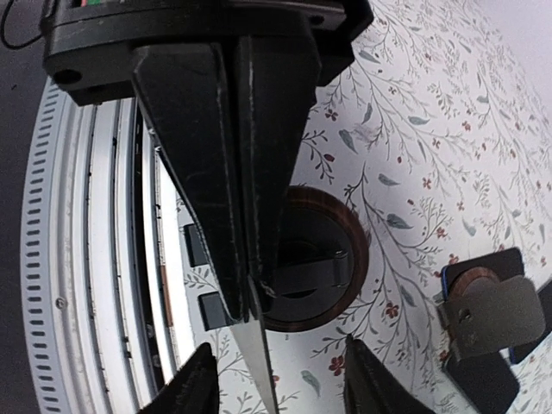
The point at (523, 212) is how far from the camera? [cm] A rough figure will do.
Approximately 32 centimetres.

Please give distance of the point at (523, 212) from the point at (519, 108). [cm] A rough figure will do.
My estimate is 22 centimetres.

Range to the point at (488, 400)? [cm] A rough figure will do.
Roughly 23 centimetres from the viewpoint.

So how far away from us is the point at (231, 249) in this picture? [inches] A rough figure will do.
I'd say 3 inches.

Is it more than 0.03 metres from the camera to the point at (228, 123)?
Yes

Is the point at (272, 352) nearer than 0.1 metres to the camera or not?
No

